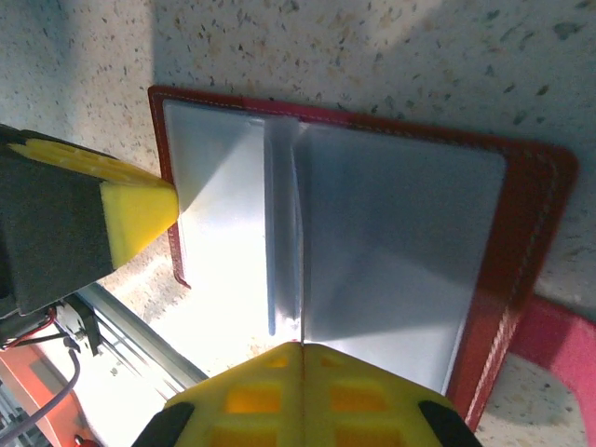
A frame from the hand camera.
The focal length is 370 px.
the open holder at (526,243) distance to camera (cm): 9.3
pixel (493,264) distance to camera (cm): 10.0
pixel (506,51) distance to camera (cm): 8.1
